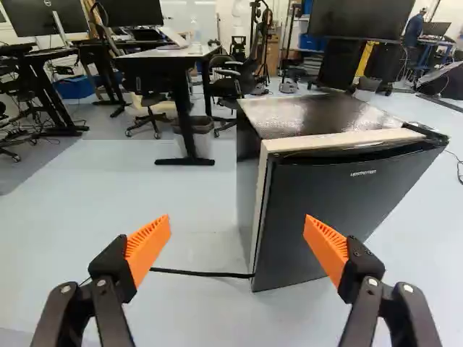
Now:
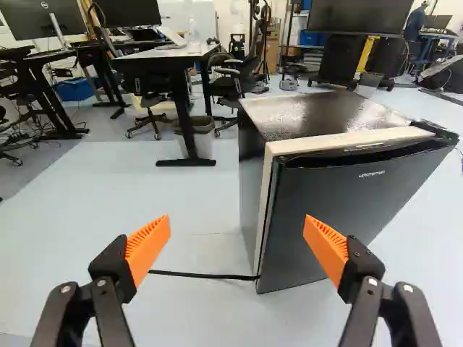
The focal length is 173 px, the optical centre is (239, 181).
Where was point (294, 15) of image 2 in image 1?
[295, 19]
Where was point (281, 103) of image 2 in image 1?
[278, 104]
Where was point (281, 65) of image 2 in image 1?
[281, 68]
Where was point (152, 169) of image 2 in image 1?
[151, 168]
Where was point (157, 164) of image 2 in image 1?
[156, 163]
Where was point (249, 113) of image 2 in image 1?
[247, 113]
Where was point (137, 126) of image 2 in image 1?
[136, 125]
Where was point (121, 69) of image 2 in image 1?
[123, 68]
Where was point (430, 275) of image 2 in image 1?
[423, 276]
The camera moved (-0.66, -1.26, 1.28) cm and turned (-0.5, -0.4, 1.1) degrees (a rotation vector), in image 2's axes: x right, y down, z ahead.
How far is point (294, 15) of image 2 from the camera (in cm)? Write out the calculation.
In image 1: (295, 19)
Lens distortion: small
Corrected for the turn = (295, 19) rotated by (0.5, 0.4, -1.1) degrees = (294, 15)
Disparity in x = 294 − 294 = 0 px, too small to triangulate
Depth ≈ 350.1 cm
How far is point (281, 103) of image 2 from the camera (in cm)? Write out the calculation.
In image 1: (278, 104)
Lens distortion: small
Corrected for the turn = (278, 104) rotated by (0.5, 0.4, -1.1) degrees = (278, 101)
Disparity in x = 278 − 281 = -3 px, too small to triangulate
Depth ≈ 56.6 cm
